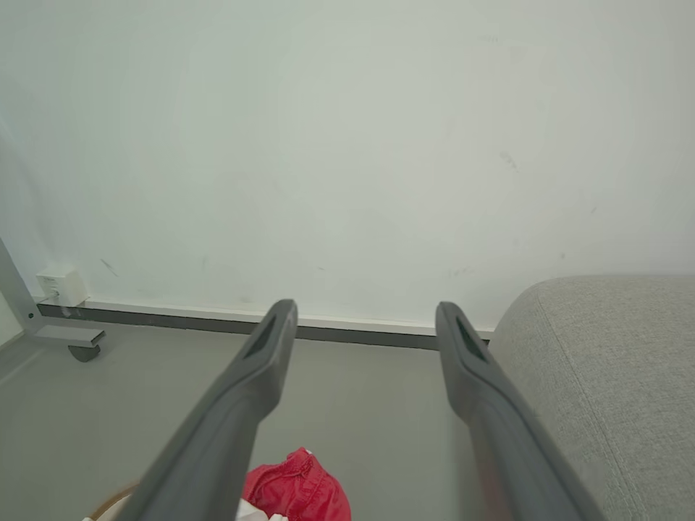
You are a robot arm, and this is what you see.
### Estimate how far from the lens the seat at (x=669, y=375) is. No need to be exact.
approx. 25 cm

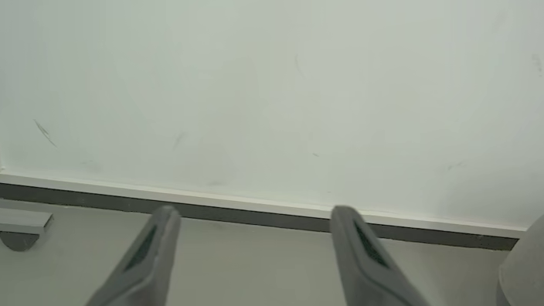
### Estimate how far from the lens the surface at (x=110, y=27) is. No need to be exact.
approx. 64 cm

